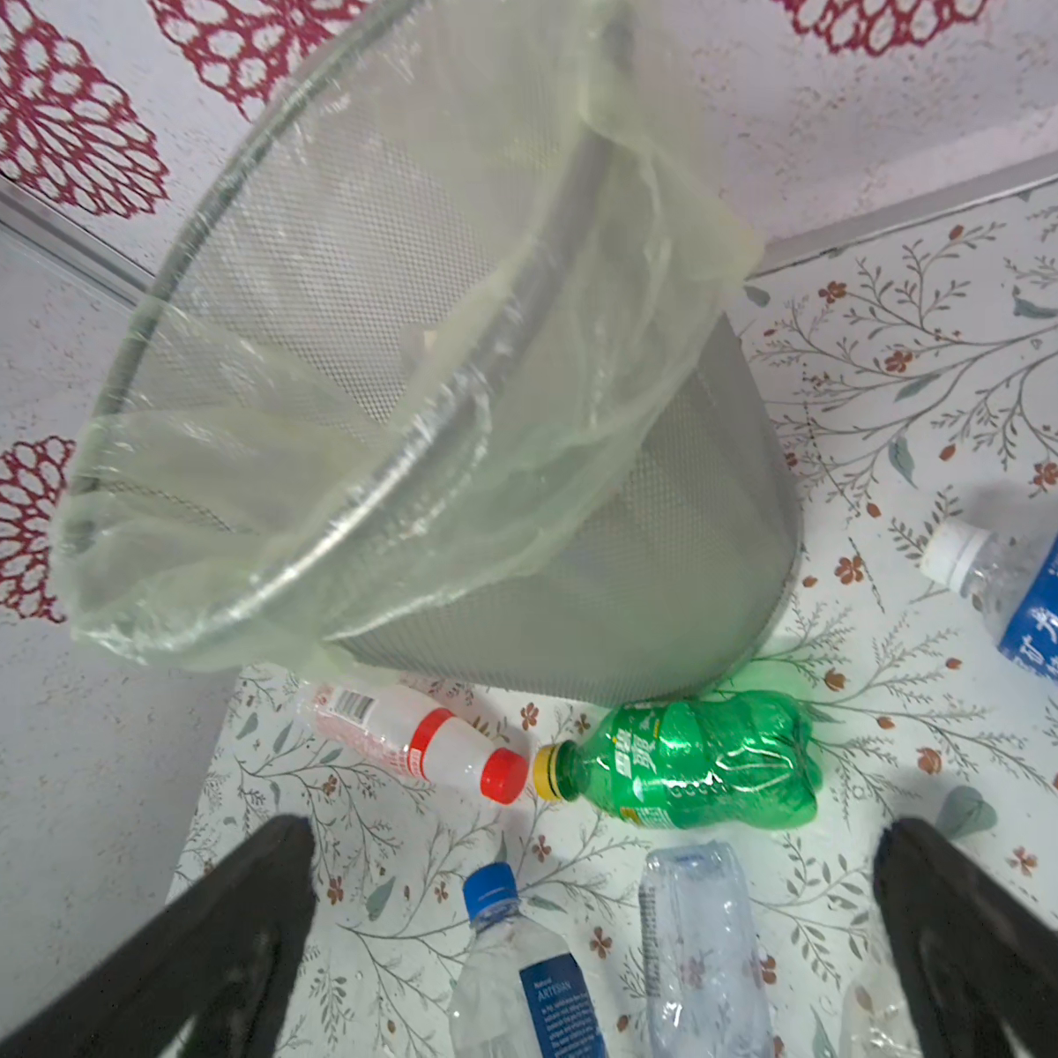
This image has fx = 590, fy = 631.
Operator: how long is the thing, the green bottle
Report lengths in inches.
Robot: 6 inches.
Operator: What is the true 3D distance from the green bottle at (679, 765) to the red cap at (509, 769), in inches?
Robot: 6 inches.
